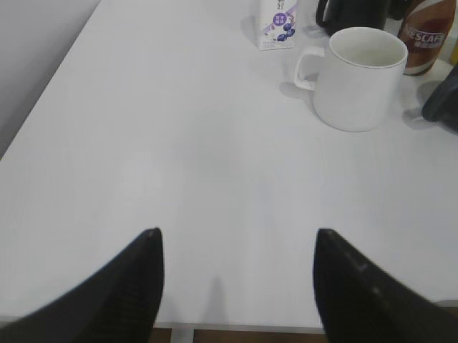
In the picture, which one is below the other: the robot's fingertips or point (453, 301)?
Point (453, 301).
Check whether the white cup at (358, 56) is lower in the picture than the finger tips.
No.
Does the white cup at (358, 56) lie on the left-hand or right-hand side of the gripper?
Right.
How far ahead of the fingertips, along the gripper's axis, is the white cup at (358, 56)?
33cm.
